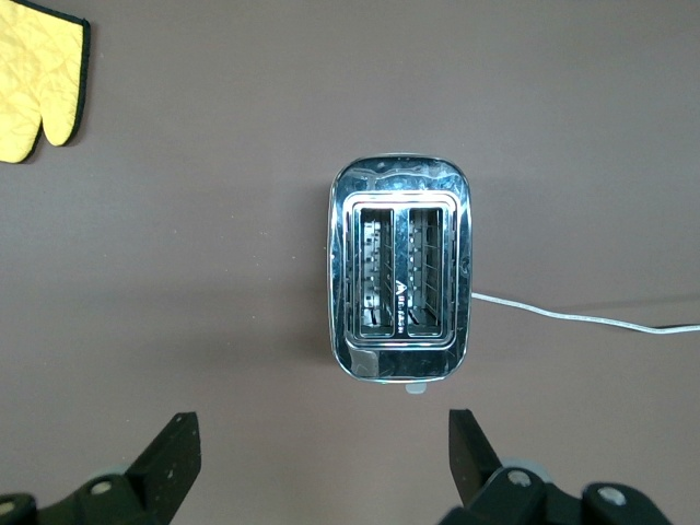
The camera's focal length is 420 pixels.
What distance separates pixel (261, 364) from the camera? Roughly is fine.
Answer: 65 cm
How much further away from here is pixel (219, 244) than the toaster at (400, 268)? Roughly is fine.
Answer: 18 cm
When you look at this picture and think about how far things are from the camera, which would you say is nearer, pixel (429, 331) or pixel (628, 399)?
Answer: pixel (429, 331)
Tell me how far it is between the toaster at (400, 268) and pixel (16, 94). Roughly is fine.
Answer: 60 cm
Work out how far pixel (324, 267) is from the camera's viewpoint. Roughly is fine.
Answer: 64 cm
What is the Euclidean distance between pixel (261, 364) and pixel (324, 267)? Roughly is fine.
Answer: 18 cm
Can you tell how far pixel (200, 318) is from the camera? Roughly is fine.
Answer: 65 cm
